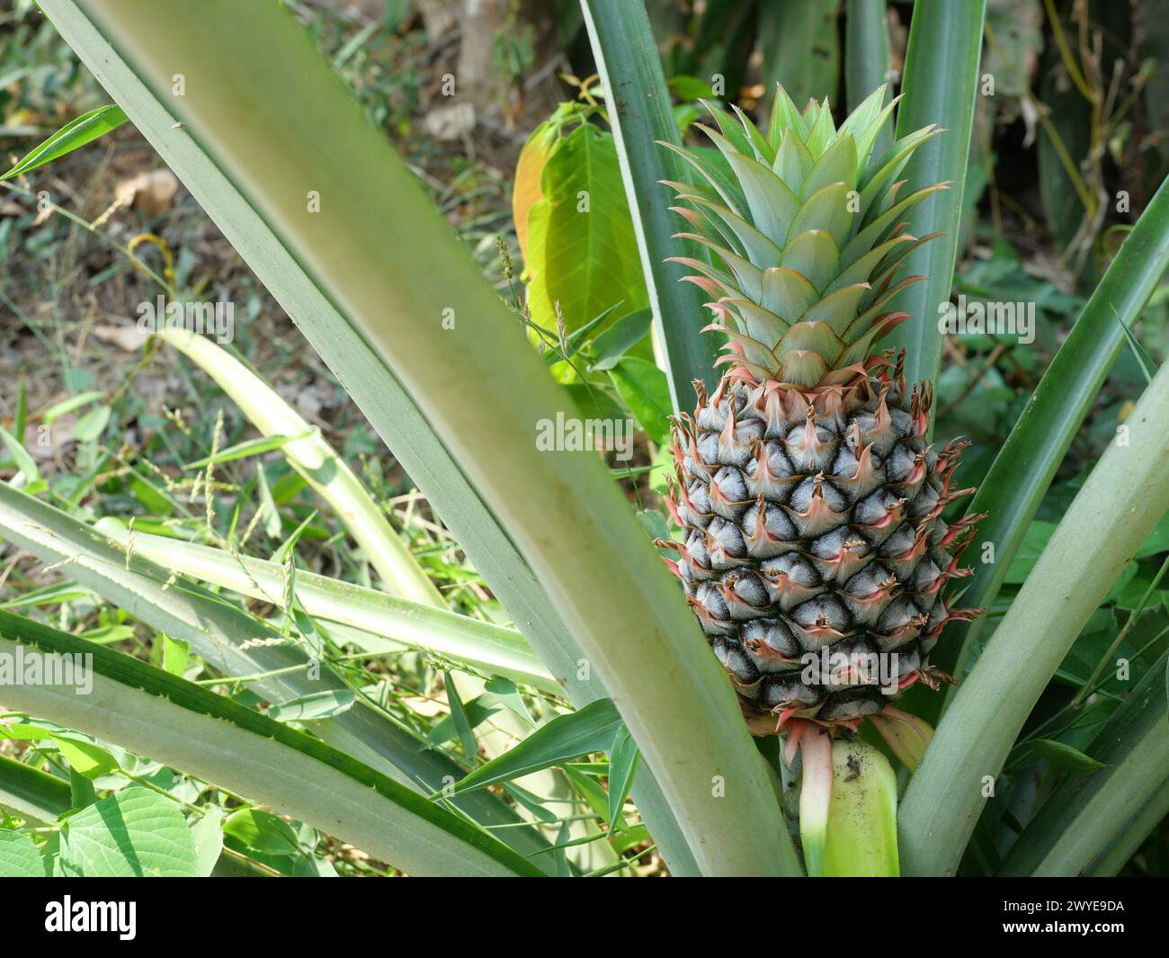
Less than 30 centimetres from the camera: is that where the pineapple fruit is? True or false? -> false
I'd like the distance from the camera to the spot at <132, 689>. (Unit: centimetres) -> about 52.9 centimetres
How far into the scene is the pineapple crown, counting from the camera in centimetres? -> about 59.2 centimetres
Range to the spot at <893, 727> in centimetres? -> about 62.3 centimetres
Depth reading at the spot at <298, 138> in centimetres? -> about 38.8 centimetres
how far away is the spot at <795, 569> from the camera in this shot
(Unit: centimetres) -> about 60.1 centimetres
